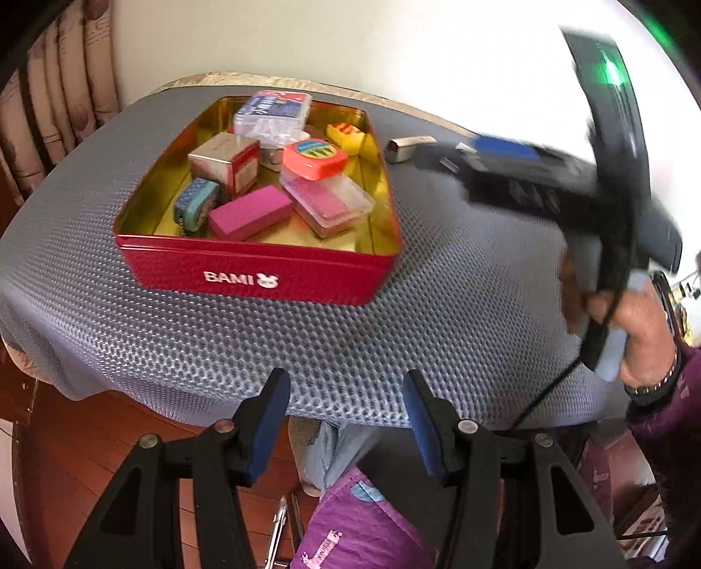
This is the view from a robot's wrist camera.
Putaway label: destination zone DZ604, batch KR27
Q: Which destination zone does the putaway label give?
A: The label gives destination zone DZ604.
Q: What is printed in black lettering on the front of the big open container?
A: The lettering is white, reading BAMI.
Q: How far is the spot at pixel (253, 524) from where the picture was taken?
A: ~0.509 m
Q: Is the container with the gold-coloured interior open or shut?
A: It is open, with its contents visible.
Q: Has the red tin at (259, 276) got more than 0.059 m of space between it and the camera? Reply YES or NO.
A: YES
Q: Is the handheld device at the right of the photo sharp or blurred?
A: Blurred.
